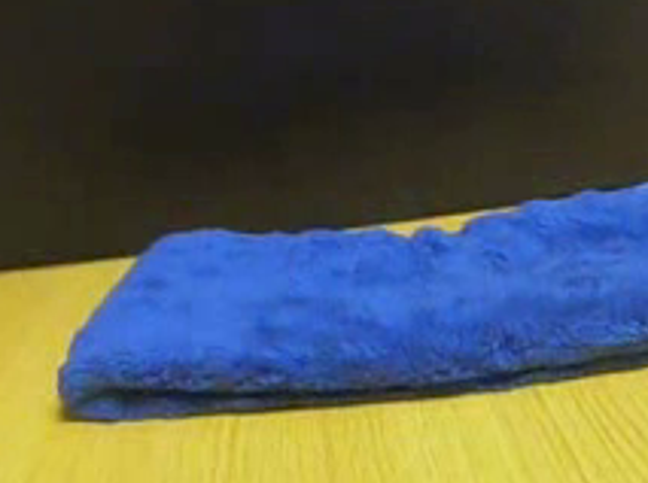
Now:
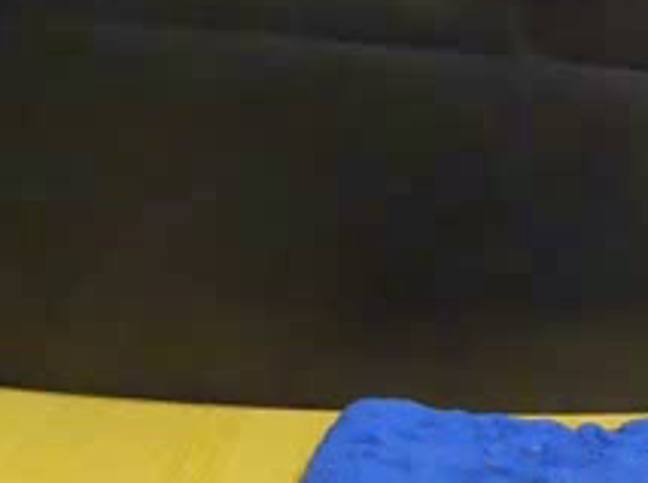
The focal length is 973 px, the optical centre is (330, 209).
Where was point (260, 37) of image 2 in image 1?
out of view
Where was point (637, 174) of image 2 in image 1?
out of view
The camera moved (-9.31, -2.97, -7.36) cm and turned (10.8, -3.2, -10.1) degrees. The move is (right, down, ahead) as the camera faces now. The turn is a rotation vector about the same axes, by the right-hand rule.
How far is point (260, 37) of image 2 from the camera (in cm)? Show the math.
In image 1: out of view, so can't triangulate
Depth ~ 57.9 cm
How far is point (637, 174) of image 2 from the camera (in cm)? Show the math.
In image 1: out of view, so can't triangulate
Depth ~ 60.5 cm
